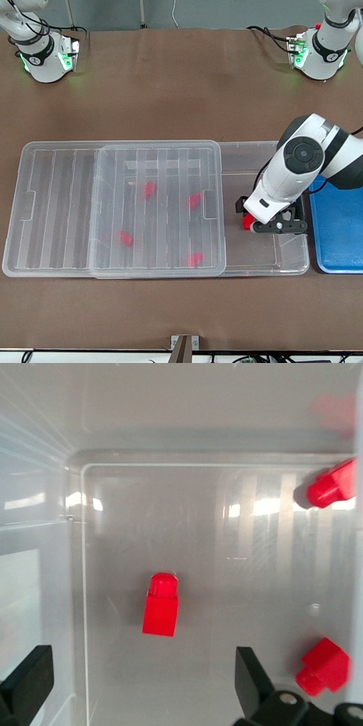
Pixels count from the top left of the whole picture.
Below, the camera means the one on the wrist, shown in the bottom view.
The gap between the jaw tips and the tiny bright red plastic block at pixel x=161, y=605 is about 13cm.
